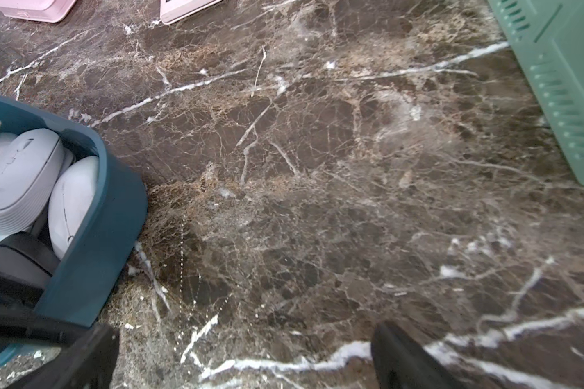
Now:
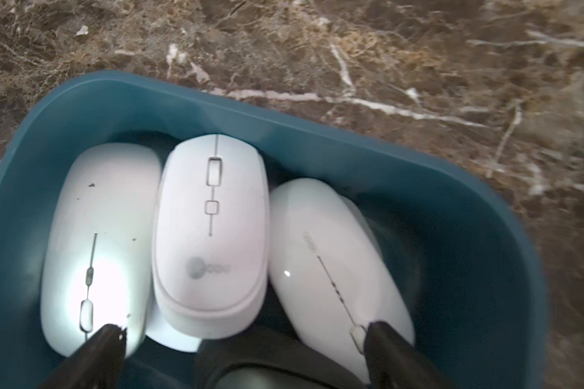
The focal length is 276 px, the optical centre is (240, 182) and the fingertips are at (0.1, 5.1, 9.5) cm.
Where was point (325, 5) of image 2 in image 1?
[151, 49]
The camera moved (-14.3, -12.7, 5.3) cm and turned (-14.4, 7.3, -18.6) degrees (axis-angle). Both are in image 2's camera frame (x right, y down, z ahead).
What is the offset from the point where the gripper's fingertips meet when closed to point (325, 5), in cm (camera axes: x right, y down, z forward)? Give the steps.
Same point in image 1: (151, 49)
Lens distortion: small
Without the rotation = (151, 49) rotated by (14.4, -7.3, 18.6) degrees = (162, -95)
Disparity in x = 162 - 325 = -163 px
Pixels from centre = 162 - 240 = -78 px
Depth = (focal length * move right - pixels from centre * move ahead) / disparity = (276 * (-14.3) - (-78) * 5.3) / (-163) = (-3946.8 - (-413.4)) / (-163) = -3533.4 / (-163) = 21.7 cm
Right of the camera ~ 6.7 cm
Down from the camera ~ -13.0 cm
Offset = (right, down, depth) - fingertips = (6.7, -13.0, 21.7) - (0.1, 5.1, 9.5) = (6.6, -18.1, 12.2) cm
If I closed now, would that point be between the fingertips? no
